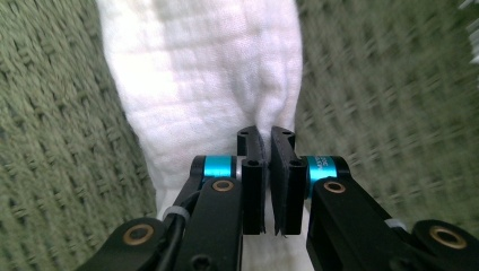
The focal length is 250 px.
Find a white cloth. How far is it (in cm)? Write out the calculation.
Location: (203, 54)
Edges: (124, 109), (299, 83)
Apparent size = sqrt((299 - 124)^2 + (109 - 83)^2) = 177 px
Real size ≈ 6.7 cm
Distance = focal length * real size / apparent size = 250 * 6.7 / 177 = 9.5 cm
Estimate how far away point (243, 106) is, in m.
0.095
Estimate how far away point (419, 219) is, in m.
0.125
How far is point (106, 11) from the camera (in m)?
0.084
